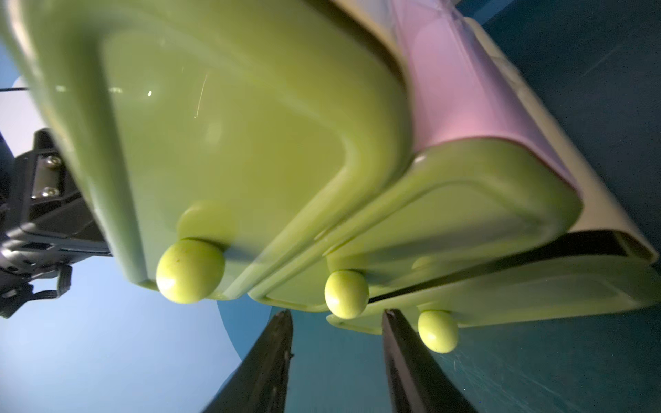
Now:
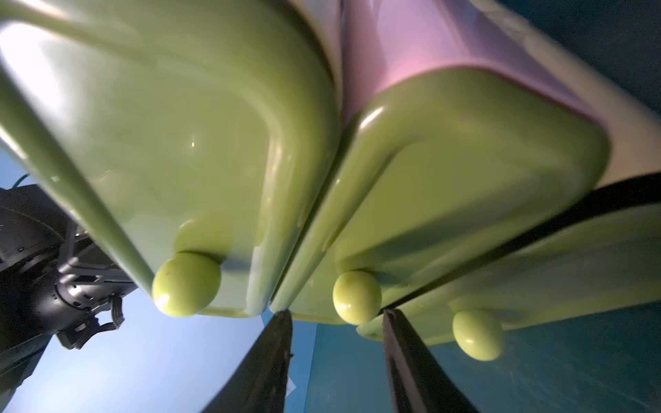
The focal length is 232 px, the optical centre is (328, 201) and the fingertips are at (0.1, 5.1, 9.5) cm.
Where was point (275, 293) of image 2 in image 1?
[261, 281]
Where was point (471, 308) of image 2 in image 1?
[436, 309]
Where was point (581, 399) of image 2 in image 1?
[505, 385]
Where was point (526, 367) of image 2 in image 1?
[467, 357]
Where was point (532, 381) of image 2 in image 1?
[469, 369]
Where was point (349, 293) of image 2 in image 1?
[343, 290]
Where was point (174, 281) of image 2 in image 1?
[182, 268]
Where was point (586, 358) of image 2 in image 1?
[513, 354]
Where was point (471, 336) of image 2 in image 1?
[434, 332]
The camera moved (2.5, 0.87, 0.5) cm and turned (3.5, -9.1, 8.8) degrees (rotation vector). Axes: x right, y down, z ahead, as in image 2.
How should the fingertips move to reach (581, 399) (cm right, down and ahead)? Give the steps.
In image 1: (505, 385)
Lens distortion: small, but non-square pixels can throw off triangulation
Estimated depth ≈ 10.7 cm
Right of the camera ≈ 11.7 cm
Down from the camera ≈ 8.5 cm
From the fingertips = (right, down, depth) − fingertips = (11.7, 8.5, 10.7) − (0.1, 5.1, 9.5) = (11.6, 3.4, 1.2) cm
If I closed now, would that point be between the fingertips? no
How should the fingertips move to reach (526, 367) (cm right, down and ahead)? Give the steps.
In image 1: (467, 357)
Lens distortion: small
Without the rotation = (467, 357) rotated by (-3.5, 9.1, -8.8) degrees = (560, 371)
Shift in x = 560 − 526 = 34 px
Pixels from centre = 560 − 328 = 232 px
Depth = (focal length × move right − pixels from centre × move ahead) / shift = (232 × 2.5 − 232 × 0.5) / 34 = (580 − 116) / 34 = 464 / 34 = 13.6 cm
Right of the camera ≈ 11.7 cm
Down from the camera ≈ 9.1 cm
From the fingertips = (right, down, depth) − fingertips = (11.7, 9.1, 13.6) − (0.1, 5.1, 9.5) = (11.6, 4.0, 4.1) cm
If I closed now, would that point be between the fingertips? no
